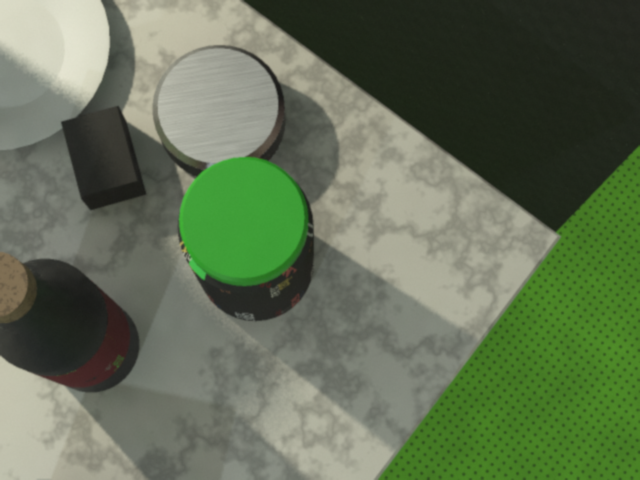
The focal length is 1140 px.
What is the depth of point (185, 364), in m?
0.73
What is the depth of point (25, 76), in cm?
76.7
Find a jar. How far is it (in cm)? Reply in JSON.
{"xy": [248, 237], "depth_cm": 61.0}
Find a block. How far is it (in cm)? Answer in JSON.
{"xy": [103, 158], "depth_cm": 72.4}
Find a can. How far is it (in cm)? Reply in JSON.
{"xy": [218, 108], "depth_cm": 73.0}
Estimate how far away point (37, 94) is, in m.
0.76
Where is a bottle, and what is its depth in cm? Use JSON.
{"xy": [63, 326], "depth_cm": 56.9}
